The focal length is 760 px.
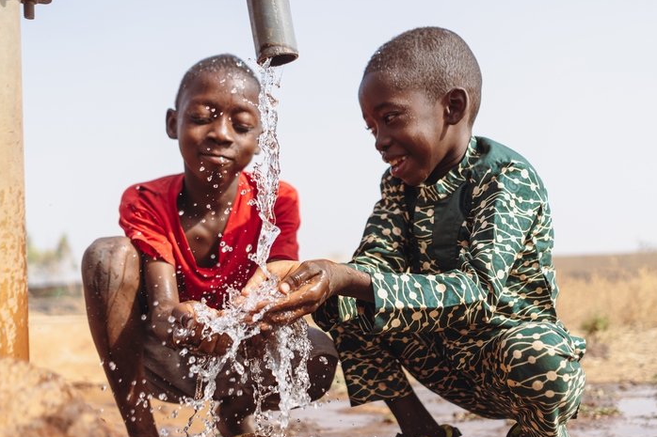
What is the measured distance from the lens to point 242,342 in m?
2.38

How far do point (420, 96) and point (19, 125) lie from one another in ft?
4.22

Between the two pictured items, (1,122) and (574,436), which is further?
(574,436)

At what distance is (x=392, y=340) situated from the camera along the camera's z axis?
2565 millimetres

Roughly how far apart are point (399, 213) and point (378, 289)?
63cm

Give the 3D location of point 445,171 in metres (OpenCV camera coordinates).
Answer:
(0.40, -0.16, 2.61)

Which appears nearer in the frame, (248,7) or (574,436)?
(248,7)

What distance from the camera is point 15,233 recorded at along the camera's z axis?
69.2 inches

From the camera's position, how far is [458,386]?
2.54 m

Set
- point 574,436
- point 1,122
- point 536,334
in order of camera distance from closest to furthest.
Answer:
1. point 1,122
2. point 536,334
3. point 574,436

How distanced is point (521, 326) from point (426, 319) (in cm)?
27

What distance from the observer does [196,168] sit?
275 cm

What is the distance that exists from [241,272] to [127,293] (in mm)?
414

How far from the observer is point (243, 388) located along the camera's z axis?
268cm

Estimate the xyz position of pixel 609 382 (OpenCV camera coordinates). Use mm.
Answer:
(1875, 1099, 4985)

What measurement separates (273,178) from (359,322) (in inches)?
26.3

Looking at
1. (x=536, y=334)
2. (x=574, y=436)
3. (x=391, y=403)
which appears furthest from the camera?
(x=574, y=436)

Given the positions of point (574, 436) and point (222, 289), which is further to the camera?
point (574, 436)

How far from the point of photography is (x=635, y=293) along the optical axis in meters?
9.46

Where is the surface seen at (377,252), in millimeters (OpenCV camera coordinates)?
(171, 117, 2604)

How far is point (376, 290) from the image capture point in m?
2.10

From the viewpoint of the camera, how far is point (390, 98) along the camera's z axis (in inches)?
98.7

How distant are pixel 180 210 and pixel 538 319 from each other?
1.33 m
